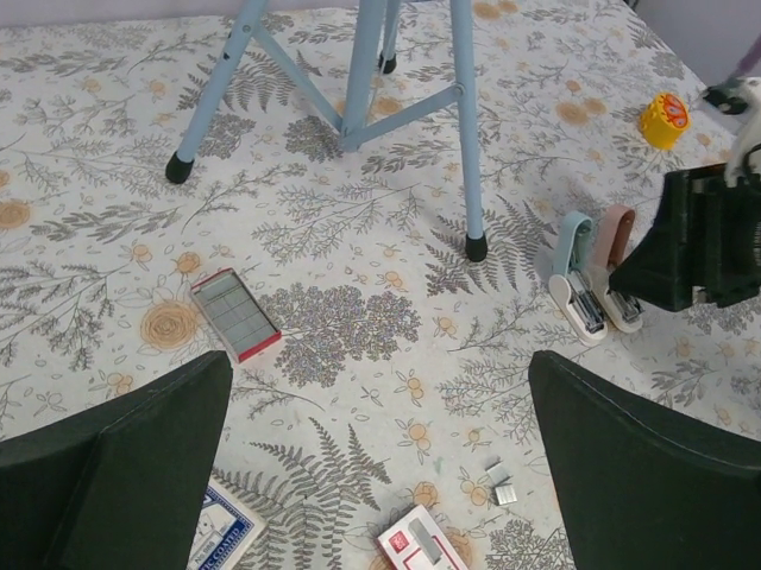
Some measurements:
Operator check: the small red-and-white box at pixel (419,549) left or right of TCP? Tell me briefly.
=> Right, as far as I can tell.
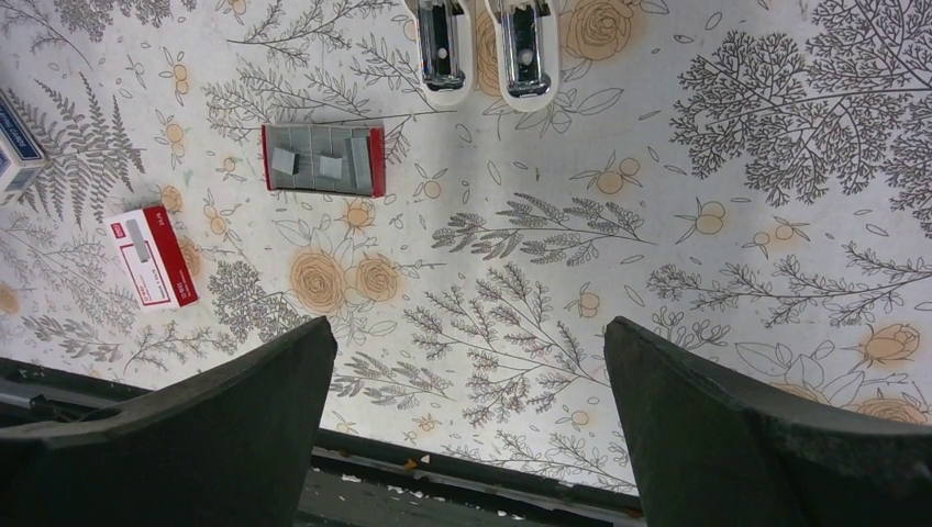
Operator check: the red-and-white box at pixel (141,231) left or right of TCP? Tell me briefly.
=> Left, as far as I can tell.
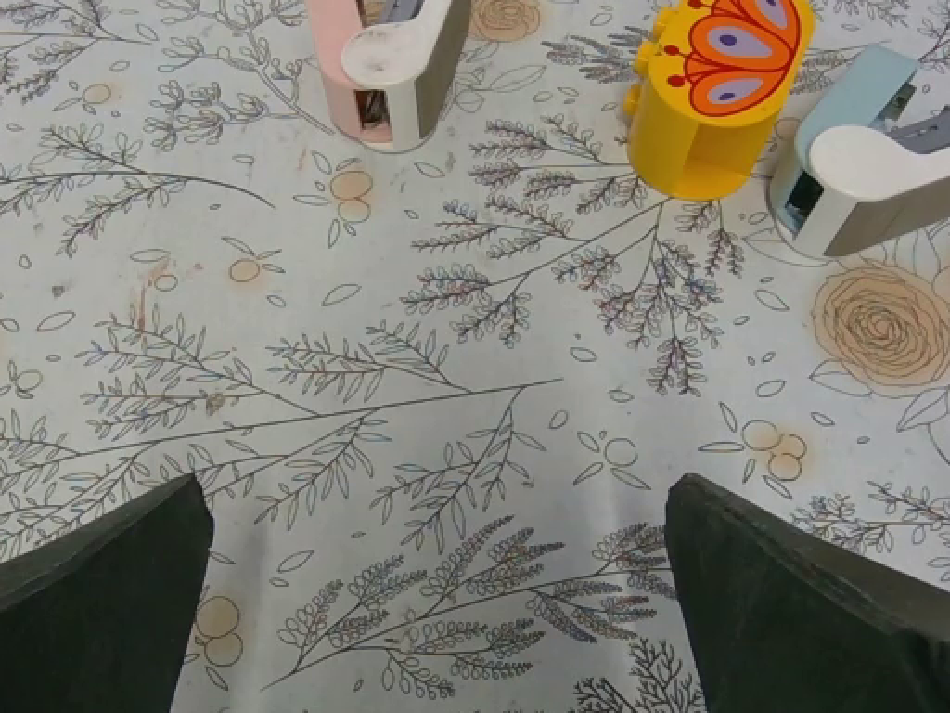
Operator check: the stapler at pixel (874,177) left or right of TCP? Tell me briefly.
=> Right, as far as I can tell.
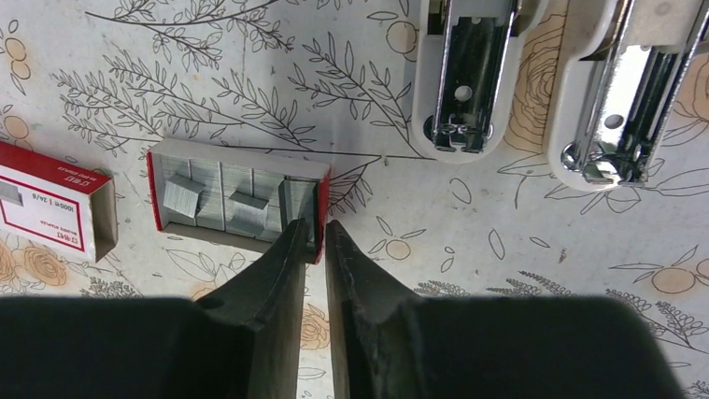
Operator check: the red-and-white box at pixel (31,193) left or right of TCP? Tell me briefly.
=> Left, as far as I can tell.
